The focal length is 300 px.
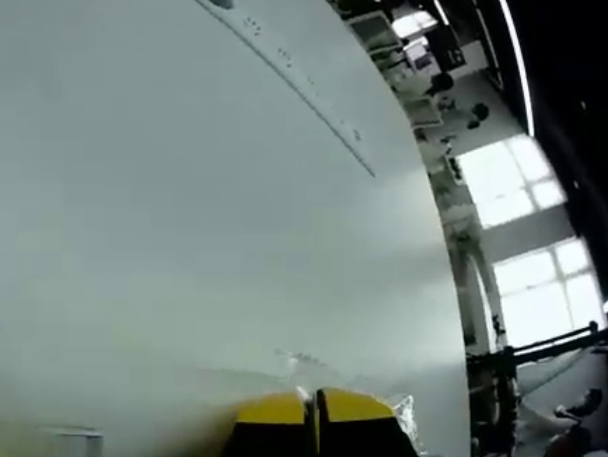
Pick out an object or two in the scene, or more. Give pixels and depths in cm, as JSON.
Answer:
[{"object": "table", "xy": [140, 195], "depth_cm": 9.8}]

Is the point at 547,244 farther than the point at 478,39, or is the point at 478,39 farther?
the point at 478,39

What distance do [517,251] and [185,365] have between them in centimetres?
509.8

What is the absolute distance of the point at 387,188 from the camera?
36.8 centimetres

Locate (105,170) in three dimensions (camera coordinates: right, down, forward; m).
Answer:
(-0.071, -0.022, 0.088)

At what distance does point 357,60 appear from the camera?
56.3 centimetres

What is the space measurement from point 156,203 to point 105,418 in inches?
3.05

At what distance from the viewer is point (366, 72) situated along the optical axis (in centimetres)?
59.0

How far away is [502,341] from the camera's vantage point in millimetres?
3428

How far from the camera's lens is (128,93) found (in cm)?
10.2

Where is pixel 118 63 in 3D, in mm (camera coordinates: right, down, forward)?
(-84, -76, 100)

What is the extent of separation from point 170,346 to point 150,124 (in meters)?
0.090

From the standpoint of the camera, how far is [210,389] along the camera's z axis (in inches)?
3.67

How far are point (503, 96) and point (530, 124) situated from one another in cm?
132.1

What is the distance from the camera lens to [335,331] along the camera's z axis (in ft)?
0.560

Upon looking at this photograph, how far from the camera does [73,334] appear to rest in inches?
2.46

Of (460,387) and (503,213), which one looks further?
(503,213)

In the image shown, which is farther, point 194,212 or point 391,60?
point 391,60
